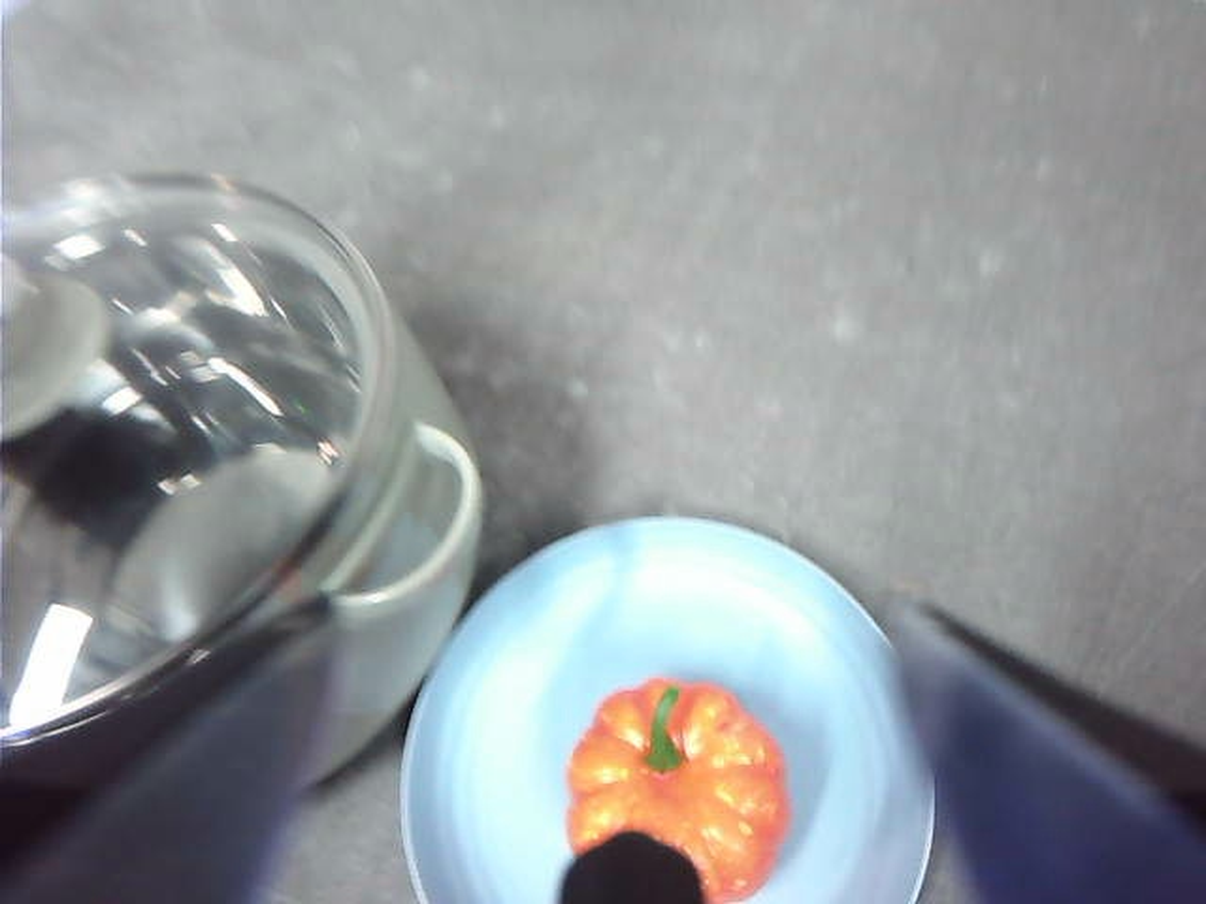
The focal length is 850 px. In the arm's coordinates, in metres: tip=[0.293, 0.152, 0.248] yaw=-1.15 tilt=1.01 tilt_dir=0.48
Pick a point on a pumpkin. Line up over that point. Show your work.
Pumpkin: at (677, 780)
Where the gripper would land: (661, 855)
Gap right in the picture ≈ 0.007 m
Gap up in the picture ≈ 0.022 m
Picture right, in the arm's axes = (cos(yaw), sin(yaw)) = (cos(-1.15), sin(-1.15)) = (0.408, -0.913)
Picture up, in the arm's axes = (-sin(yaw), cos(yaw)) = (0.913, 0.408)
Move = gap right × picture right + gap up × picture up = 0.007 × (0.408, -0.913) + 0.022 × (0.913, 0.408) = (0.023, 0.003) m
Target = tip + move = (0.293, 0.152) + (0.023, 0.003) = (0.316, 0.155) m
Distance to move = √(0.023² + 0.003²) = 0.023 m
Lined up to begin with (within 0.02 m)? 0.023 ≥ 0.02, so no
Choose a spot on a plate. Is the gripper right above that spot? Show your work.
Plate: at (549, 660)
Where the gripper would land: (661, 855)
Gap right in the picture ≈ -0.047 m
Gap up in the picture ≈ 0.088 m
Picture right, in the arm's axes = (cos(yaw), sin(yaw)) = (cos(-1.15), sin(-1.15)) = (0.408, -0.913)
Picture up, in the arm's axes = (-sin(yaw), cos(yaw)) = (0.913, 0.408)
Move = gap right × picture right + gap up × picture up = -0.047 × (0.408, -0.913) + 0.088 × (0.913, 0.408) = (0.061, 0.079) m
Target = tip + move = (0.293, 0.152) + (0.061, 0.079) = (0.354, 0.231) m
Distance to move = √(0.061² + 0.079²) = 0.100 m
Lined up (within 0.02 m)? 0.100 ≥ 0.02, so no
